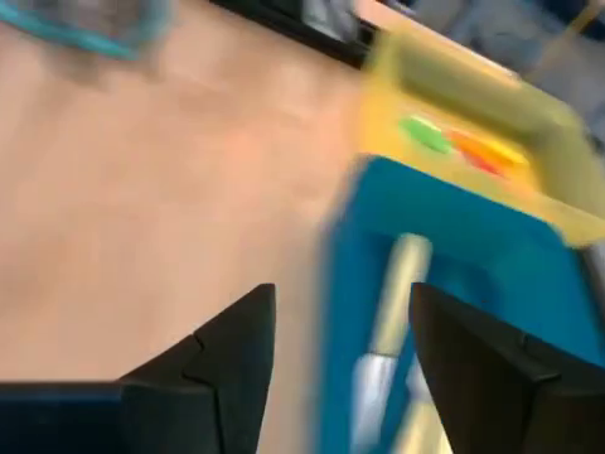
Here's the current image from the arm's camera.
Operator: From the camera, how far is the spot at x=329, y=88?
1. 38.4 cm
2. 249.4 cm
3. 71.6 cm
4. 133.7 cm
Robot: 1
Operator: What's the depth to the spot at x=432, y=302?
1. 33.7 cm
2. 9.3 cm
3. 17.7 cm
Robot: 2
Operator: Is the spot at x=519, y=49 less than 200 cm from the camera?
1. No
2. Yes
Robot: 1
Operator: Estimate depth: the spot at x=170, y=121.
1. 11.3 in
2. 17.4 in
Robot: 1
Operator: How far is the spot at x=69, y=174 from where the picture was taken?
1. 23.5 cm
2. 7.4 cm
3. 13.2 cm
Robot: 1
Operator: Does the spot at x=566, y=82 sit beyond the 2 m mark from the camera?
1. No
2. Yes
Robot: 2
